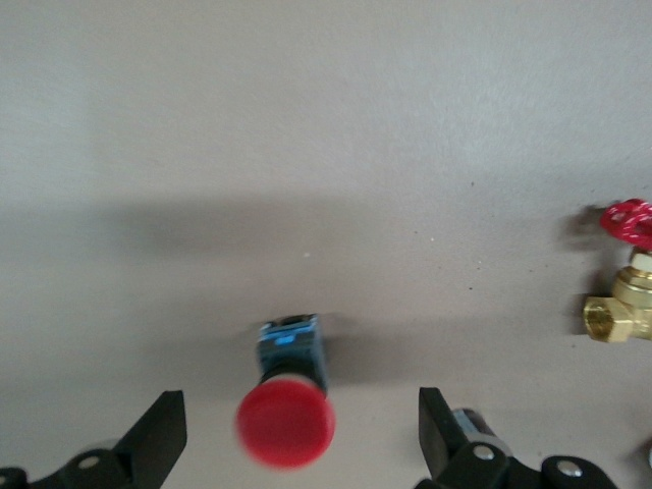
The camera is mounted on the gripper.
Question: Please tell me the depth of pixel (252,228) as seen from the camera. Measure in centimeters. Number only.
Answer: 20.8

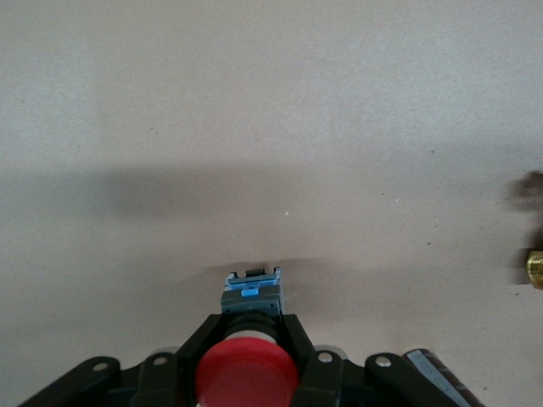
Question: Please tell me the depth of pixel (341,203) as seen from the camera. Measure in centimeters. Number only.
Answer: 19.9

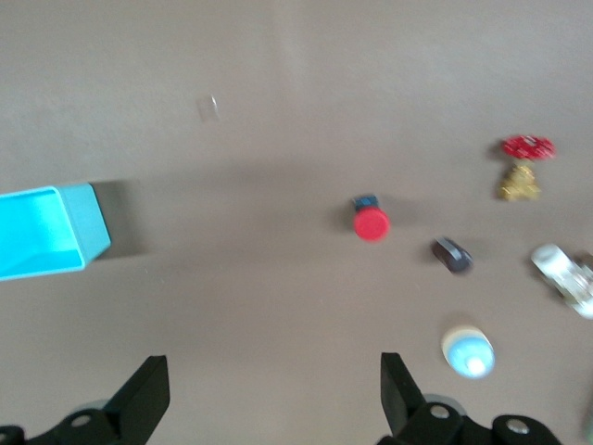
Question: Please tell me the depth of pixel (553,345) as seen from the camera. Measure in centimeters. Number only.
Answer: 49.6

